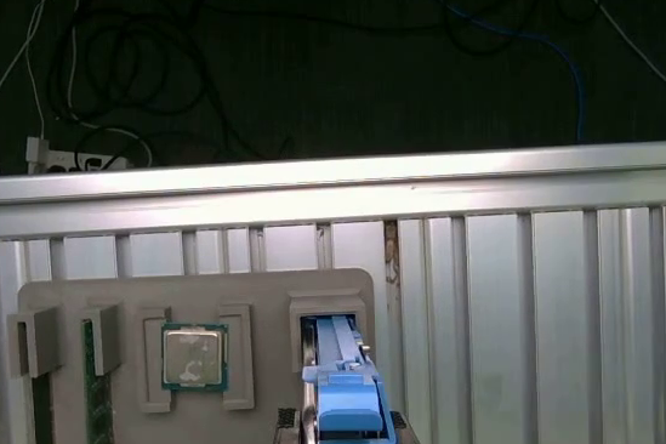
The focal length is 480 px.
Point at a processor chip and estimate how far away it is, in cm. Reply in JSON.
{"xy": [193, 357], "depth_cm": 26.6}
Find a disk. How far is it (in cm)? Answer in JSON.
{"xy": [345, 402], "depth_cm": 13.3}
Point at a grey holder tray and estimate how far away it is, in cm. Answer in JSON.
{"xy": [257, 290], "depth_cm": 27.8}
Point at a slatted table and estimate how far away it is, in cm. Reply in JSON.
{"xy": [511, 308], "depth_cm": 28.9}
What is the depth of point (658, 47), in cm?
111.7
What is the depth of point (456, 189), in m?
0.285
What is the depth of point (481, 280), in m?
0.288
